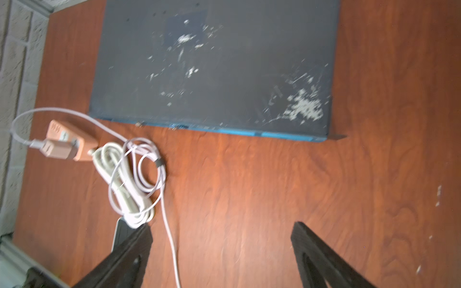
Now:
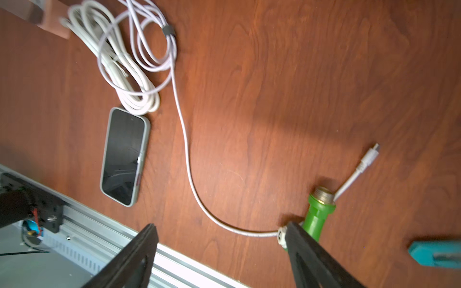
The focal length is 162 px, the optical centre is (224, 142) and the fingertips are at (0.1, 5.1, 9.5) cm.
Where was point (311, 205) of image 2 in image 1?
out of view
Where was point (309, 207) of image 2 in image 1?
out of view
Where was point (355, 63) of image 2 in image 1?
[294, 191]
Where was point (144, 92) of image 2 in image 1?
[141, 212]
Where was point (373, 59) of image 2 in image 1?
[306, 188]
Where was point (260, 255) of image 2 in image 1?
out of view
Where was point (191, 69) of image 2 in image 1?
[176, 188]
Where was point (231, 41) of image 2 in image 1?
[203, 169]
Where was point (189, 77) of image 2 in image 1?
[175, 194]
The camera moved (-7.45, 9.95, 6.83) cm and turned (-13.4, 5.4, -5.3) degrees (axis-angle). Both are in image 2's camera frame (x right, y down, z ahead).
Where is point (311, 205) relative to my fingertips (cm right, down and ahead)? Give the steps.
Match in image 1: out of view, so can't triangulate
Depth by eye ≈ 19.5 cm
Right of the camera ≈ 10.5 cm
Down from the camera ≈ 7.2 cm
From the fingertips = (right, down, depth) − fingertips = (10.5, 7.2, 19.5) − (0.1, 5.1, 9.5) = (10.4, 2.1, 10.0) cm
Between the fingers? no
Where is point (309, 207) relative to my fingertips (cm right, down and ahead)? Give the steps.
Match in image 1: out of view, so can't triangulate
Depth by eye ≈ 19.6 cm
Right of the camera ≈ 10.4 cm
Down from the camera ≈ 7.4 cm
From the fingertips = (right, down, depth) − fingertips = (10.4, 7.4, 19.6) − (0.1, 5.1, 9.5) = (10.3, 2.3, 10.1) cm
Between the fingers? no
